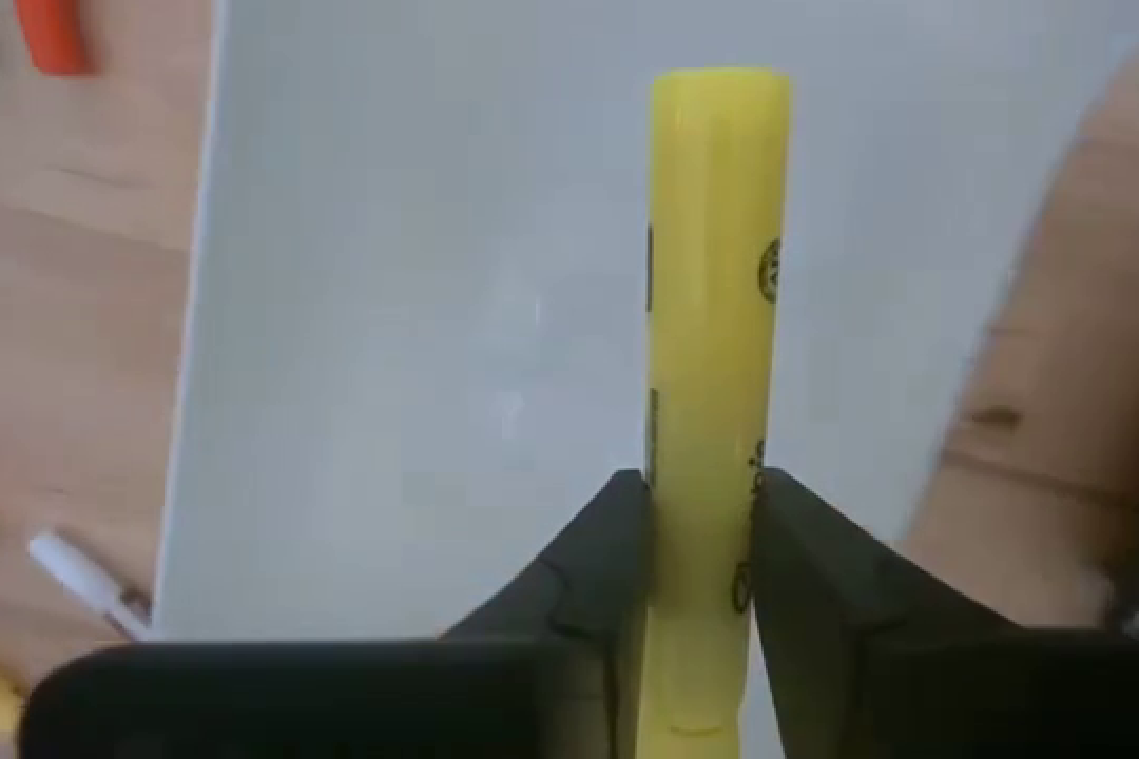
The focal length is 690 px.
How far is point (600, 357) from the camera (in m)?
0.192
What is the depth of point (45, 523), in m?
0.222
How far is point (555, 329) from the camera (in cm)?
19.1
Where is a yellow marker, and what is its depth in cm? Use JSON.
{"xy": [718, 106], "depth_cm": 7.3}
